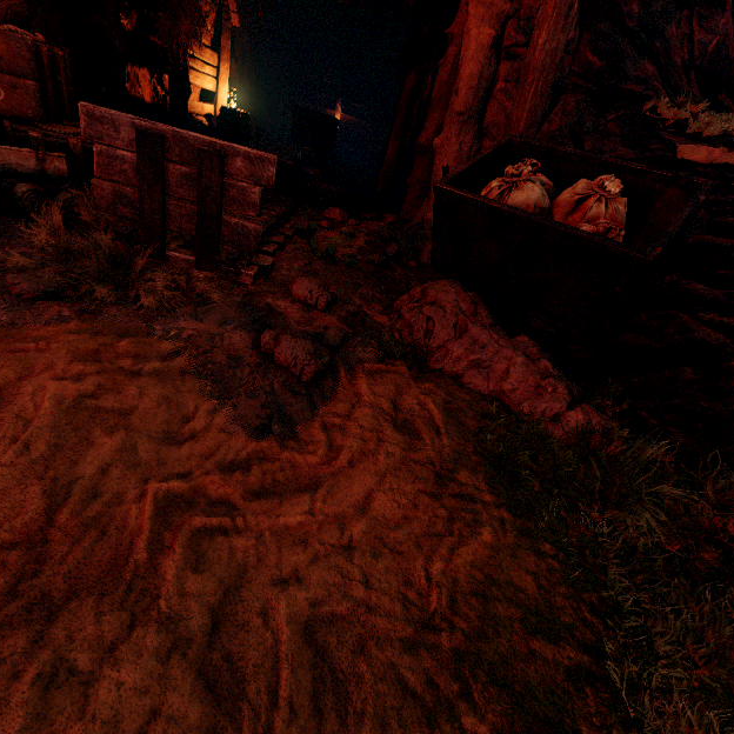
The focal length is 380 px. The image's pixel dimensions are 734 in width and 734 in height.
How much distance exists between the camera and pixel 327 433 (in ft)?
7.07

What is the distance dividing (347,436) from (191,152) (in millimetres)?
2033

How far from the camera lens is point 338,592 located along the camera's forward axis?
149 cm

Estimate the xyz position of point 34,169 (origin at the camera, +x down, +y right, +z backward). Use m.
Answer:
(-1.57, -2.65, -2.99)

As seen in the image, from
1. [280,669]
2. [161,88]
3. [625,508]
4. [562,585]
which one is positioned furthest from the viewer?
[161,88]

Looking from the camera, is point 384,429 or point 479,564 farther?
point 384,429

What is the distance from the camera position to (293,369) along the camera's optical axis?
7.66 feet

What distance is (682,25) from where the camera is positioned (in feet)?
16.1

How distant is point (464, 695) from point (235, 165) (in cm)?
292

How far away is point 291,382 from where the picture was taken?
2.34 meters

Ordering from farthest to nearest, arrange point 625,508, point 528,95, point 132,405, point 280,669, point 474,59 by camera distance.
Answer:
1. point 474,59
2. point 528,95
3. point 625,508
4. point 132,405
5. point 280,669

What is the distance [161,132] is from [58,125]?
214cm

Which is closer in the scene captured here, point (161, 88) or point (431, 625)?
point (431, 625)

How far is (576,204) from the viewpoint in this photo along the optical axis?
2.65m

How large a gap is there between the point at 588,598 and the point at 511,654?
46cm

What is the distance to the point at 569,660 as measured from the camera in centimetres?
142

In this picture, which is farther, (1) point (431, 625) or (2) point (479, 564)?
(2) point (479, 564)

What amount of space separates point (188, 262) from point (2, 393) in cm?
139

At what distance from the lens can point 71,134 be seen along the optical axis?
11.2 feet

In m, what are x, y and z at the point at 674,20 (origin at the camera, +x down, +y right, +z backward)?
(-4.48, 3.98, -4.90)

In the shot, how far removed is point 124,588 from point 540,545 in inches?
66.9

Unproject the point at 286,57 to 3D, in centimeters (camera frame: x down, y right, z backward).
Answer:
(-1243, -323, -1507)

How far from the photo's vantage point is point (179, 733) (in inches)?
41.7
